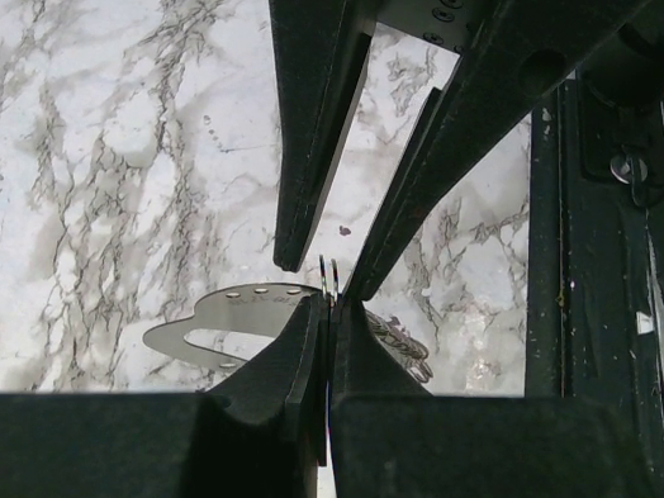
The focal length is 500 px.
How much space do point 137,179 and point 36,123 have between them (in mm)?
110

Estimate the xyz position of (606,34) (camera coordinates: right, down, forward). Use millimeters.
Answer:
(45, -35, 79)

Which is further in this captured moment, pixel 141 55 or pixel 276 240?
pixel 141 55

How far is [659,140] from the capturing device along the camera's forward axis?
40.3cm

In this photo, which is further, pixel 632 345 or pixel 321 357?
pixel 632 345

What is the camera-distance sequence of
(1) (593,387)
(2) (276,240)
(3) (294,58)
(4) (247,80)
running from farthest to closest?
(4) (247,80) > (1) (593,387) > (2) (276,240) > (3) (294,58)

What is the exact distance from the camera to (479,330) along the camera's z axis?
341 mm

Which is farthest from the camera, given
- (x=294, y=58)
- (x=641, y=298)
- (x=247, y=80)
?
(x=247, y=80)

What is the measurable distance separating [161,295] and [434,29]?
0.28 m

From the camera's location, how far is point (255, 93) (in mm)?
437

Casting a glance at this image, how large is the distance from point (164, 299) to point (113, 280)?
4.1 centimetres

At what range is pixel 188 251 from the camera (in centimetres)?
37.0

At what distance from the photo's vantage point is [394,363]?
0.303ft

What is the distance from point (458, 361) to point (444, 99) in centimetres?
26.1

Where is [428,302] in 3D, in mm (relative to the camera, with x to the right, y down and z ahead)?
(69, 38, 351)

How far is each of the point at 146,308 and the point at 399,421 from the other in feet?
1.14

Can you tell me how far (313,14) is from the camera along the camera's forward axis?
0.09 meters

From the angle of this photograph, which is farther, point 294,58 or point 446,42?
point 446,42

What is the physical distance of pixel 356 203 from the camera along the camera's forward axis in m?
0.39

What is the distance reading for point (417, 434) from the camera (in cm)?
3.2

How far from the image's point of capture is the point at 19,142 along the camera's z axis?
1.362 ft

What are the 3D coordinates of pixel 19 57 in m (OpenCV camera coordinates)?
(-0.282, -0.173, 0.457)
